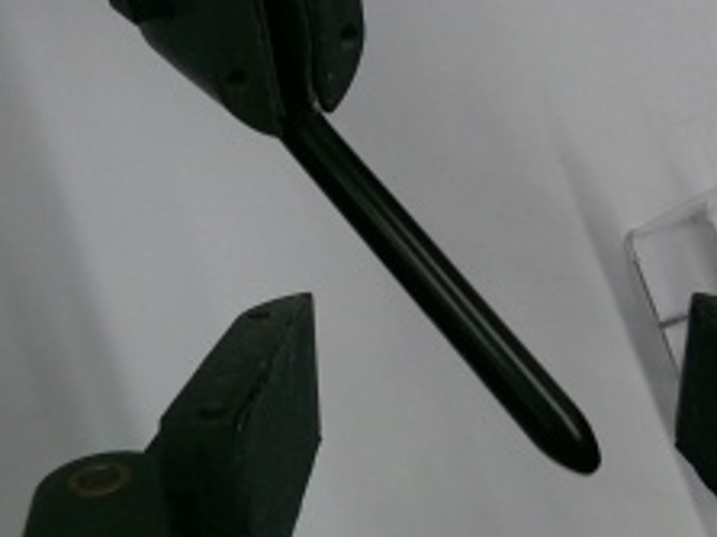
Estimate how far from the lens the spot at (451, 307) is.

Somewhere near 9.3 cm.

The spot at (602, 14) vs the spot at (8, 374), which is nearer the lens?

It's the spot at (8, 374).

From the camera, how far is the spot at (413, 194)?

Close to 26.3 cm.

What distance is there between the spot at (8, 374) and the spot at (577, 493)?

It's about 18.9 cm.

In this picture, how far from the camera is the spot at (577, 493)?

About 24.7 cm.

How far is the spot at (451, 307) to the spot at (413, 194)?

About 17.3 cm apart.

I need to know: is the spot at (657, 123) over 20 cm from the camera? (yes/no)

yes

